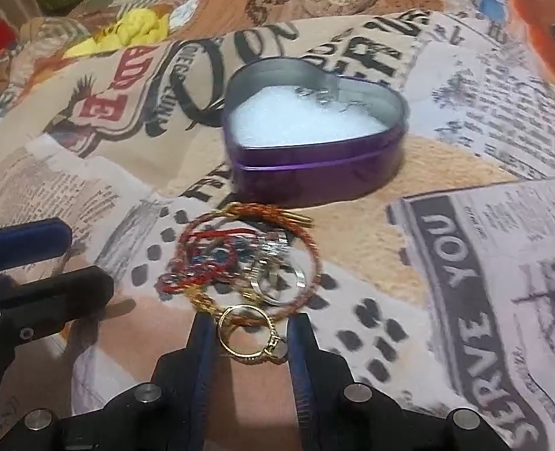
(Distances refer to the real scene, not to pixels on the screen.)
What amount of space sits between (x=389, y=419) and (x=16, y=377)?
0.492 ft

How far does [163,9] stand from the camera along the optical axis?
75.9 cm

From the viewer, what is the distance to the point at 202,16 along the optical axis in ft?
1.709

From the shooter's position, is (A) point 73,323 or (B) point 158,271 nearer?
(A) point 73,323

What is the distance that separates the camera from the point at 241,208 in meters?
0.166

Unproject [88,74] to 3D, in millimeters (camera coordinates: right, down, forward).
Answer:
(-175, -146, 285)

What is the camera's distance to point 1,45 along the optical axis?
0.788 meters

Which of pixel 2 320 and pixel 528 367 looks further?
pixel 528 367

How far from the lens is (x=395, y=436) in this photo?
0.062 metres

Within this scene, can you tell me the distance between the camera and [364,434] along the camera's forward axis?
67 millimetres

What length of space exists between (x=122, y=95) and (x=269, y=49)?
0.439ft

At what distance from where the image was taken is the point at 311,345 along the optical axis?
0.100 m

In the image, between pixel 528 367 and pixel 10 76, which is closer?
pixel 528 367

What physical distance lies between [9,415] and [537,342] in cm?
23.2

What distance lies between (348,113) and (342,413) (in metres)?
0.158

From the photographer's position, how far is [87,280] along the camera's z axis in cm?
11.1

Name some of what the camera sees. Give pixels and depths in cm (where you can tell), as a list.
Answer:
- gold ring [251,332]
- tin [315,174]: 16.0 cm

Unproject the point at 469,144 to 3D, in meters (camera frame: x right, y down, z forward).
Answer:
(0.120, -0.051, 0.197)
